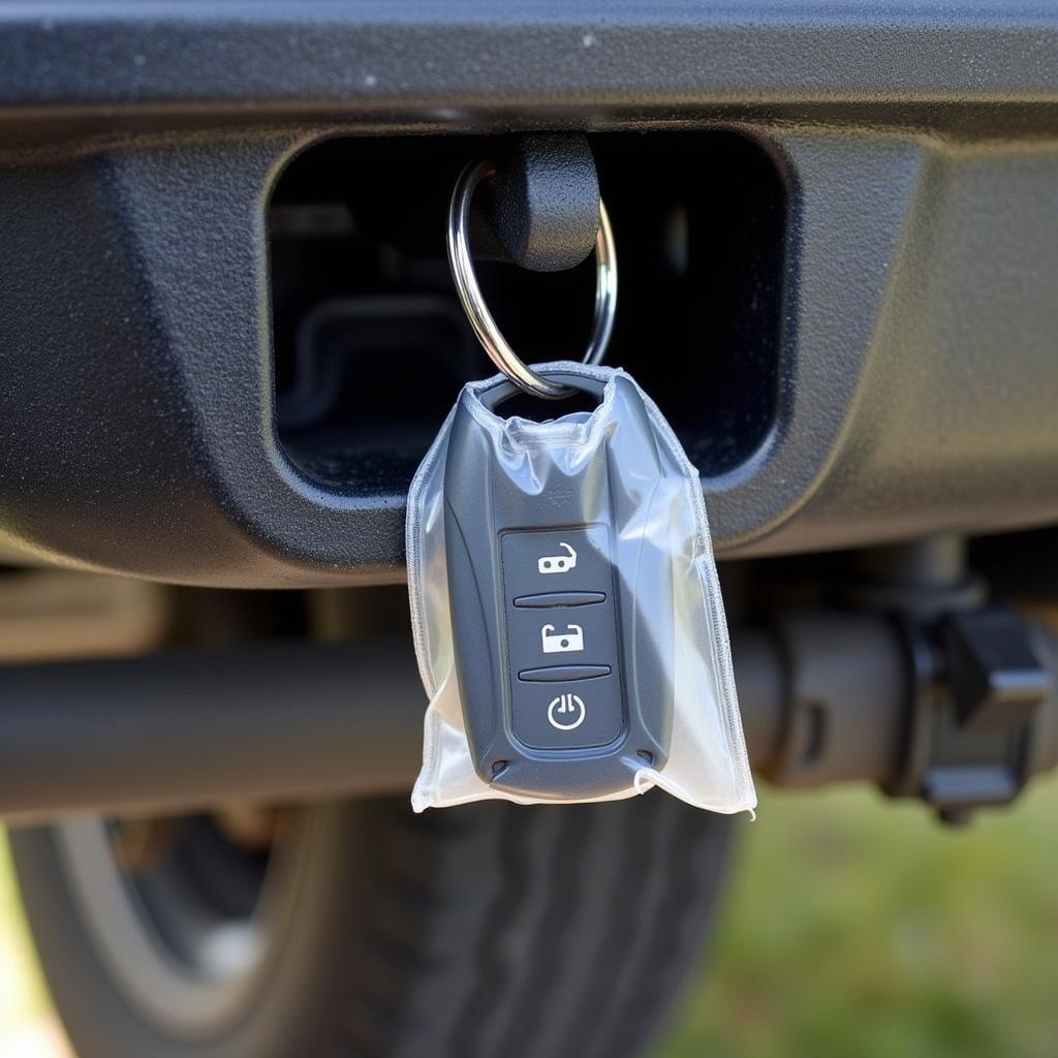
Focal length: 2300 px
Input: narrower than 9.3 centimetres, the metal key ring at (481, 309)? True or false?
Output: True
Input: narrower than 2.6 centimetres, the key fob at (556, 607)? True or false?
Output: False
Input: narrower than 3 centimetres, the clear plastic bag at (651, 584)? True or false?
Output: False
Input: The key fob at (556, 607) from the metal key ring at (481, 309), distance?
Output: Straight line: 6.1 centimetres.
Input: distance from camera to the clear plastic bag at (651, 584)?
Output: Looks like 43.0 centimetres.
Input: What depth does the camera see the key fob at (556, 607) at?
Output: 42.5 centimetres or so.
